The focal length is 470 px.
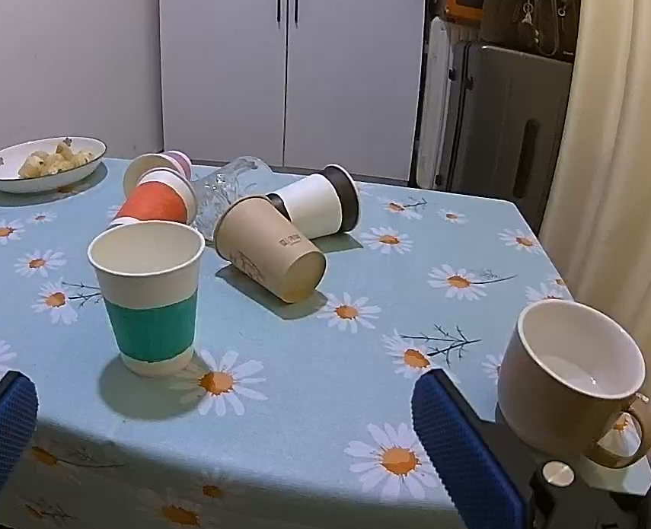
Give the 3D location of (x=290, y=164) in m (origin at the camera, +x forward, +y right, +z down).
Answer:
(1.819, -0.132, -0.396)

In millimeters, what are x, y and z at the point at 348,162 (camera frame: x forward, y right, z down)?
(1797, 96, -393)

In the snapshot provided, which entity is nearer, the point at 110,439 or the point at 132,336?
the point at 110,439

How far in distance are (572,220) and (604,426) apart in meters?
1.123

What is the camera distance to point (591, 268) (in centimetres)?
111.8

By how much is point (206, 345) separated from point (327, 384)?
0.096 metres

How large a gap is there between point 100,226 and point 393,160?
1.441m

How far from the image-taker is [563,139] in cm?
116.4

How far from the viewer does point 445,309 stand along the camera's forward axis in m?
0.414

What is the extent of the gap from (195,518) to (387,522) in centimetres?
12.7

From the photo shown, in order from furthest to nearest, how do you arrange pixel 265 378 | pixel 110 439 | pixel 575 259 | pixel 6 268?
pixel 575 259, pixel 6 268, pixel 265 378, pixel 110 439

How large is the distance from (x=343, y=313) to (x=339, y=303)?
0.053 feet

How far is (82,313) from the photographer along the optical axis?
35.0cm

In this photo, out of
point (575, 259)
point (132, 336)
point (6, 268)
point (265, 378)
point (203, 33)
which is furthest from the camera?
point (203, 33)

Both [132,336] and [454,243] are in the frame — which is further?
[454,243]

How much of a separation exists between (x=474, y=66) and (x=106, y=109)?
1156mm

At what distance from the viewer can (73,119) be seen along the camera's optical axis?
118.6 centimetres

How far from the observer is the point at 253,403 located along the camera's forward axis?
0.296 meters

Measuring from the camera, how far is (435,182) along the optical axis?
1546 millimetres

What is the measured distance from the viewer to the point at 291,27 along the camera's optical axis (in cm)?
155.8

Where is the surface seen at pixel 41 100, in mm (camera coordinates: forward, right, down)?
(1015, -733, -440)

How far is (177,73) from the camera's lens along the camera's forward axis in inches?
65.31

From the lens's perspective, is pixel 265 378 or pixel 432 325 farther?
pixel 432 325
